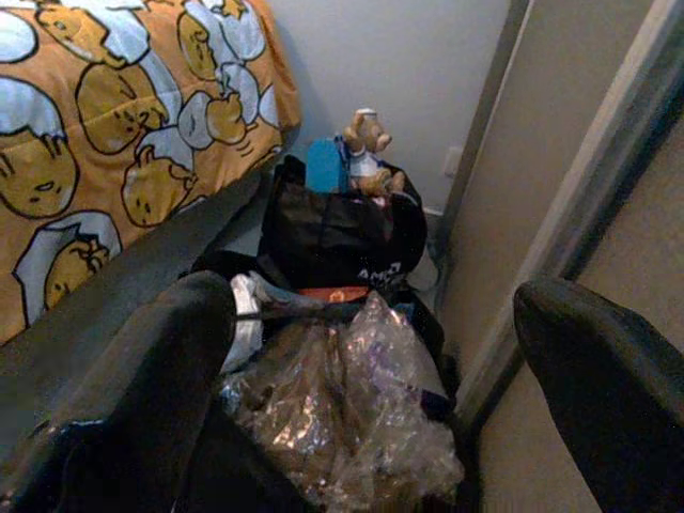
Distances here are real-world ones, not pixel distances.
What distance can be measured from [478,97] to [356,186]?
394 millimetres

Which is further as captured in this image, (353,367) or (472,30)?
(472,30)

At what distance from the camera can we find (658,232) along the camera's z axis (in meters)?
0.31

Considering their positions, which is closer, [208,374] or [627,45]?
[208,374]

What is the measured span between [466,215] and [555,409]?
0.98 meters

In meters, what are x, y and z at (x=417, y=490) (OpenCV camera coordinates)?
(0.085, 0.273, 0.498)

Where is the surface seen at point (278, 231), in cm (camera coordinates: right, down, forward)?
(-13.6, -4.4, 91.6)

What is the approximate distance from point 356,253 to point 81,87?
541 mm

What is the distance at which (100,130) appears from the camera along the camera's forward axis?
64.6 centimetres

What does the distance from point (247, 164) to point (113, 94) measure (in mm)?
373

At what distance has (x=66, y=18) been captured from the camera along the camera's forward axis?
62.1cm

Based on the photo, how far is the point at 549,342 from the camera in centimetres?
8.9

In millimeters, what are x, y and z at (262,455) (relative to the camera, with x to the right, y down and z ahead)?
(-88, 223, 475)

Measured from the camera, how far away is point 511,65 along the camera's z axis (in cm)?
89.2

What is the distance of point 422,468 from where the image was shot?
49.8cm

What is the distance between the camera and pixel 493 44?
0.98 meters

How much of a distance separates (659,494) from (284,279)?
0.69 metres

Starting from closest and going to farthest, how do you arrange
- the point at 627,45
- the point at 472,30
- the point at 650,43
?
the point at 650,43 → the point at 627,45 → the point at 472,30

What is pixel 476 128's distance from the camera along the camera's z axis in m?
1.06

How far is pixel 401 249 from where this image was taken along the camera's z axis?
93.4cm

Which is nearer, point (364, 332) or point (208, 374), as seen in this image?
point (208, 374)

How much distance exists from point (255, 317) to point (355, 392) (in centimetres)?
20.2

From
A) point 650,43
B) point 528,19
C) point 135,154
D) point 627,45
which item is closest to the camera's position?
point 650,43
